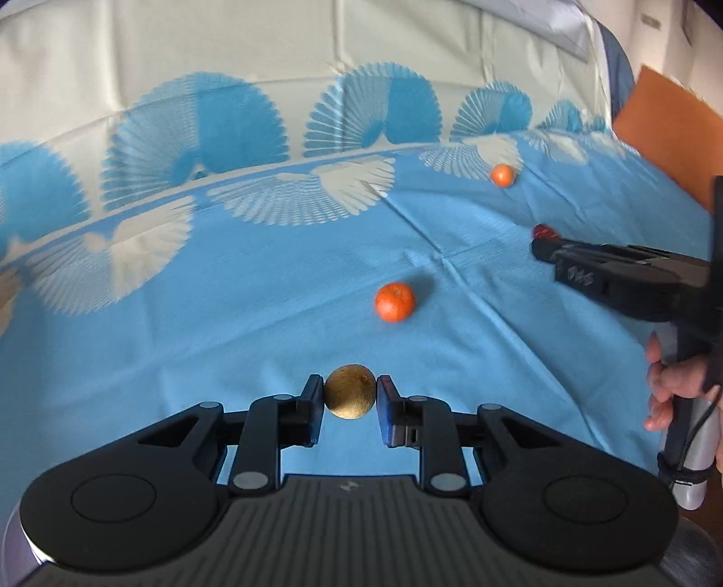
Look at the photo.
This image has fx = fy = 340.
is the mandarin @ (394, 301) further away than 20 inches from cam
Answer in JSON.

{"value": false}

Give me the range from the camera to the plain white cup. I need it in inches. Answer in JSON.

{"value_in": null}

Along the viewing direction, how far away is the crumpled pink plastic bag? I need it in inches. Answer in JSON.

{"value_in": null}

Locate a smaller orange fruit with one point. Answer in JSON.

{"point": [503, 175]}

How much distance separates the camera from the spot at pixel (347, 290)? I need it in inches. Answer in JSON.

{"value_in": 12.7}

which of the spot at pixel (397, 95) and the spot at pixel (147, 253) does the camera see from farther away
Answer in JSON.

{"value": "spot at pixel (397, 95)"}

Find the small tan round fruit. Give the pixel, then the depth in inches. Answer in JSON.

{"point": [350, 391], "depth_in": 5.3}

